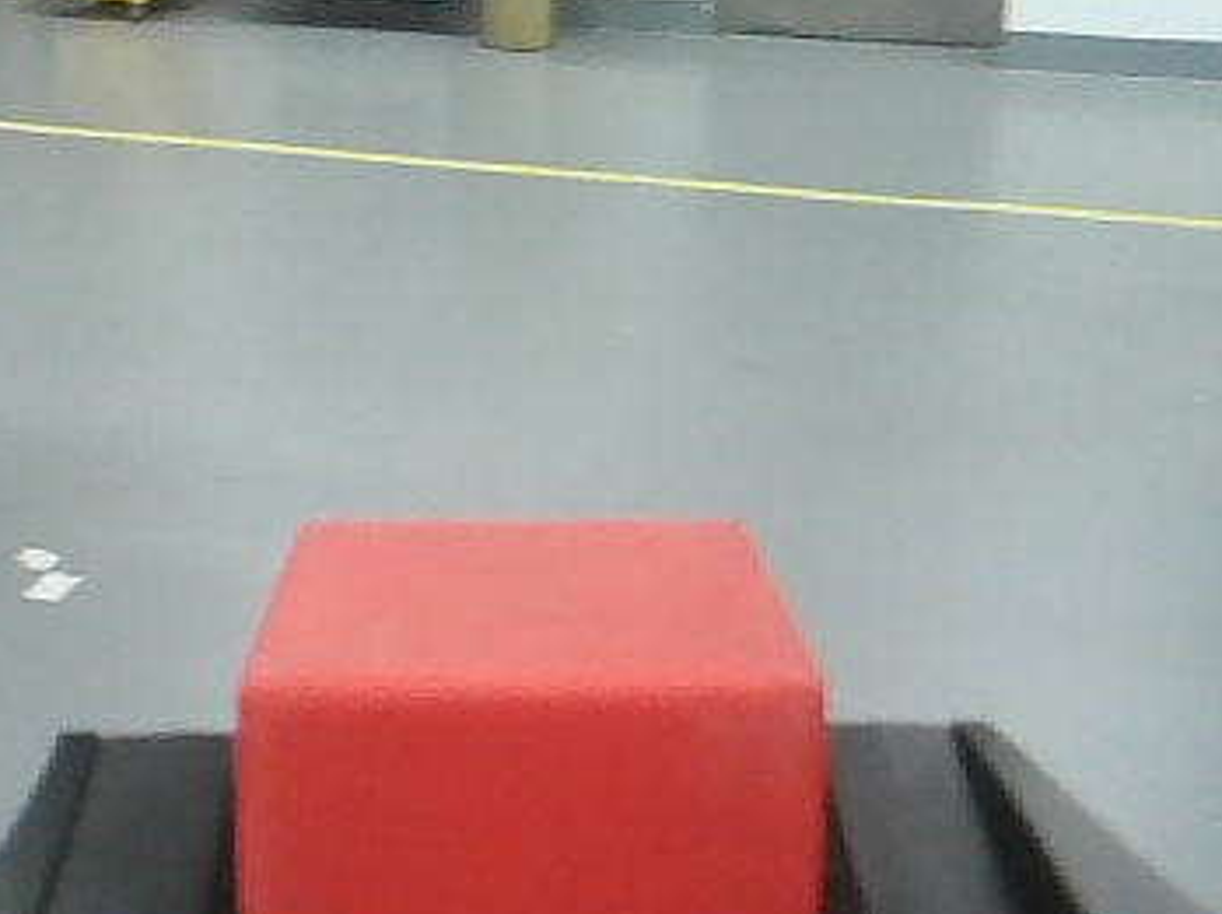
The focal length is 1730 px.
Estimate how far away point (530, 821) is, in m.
0.09
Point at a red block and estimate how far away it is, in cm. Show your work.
Pixel: (533, 747)
Edges: (239, 866), (821, 866)
Apparent size = 821 - 239 = 582 px
True size ≈ 3.2 cm
Depth = focal length × true size / apparent size = 1730 × 3.2 / 582 = 9.5 cm
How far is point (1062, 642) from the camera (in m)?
2.06
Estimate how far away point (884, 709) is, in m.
1.93
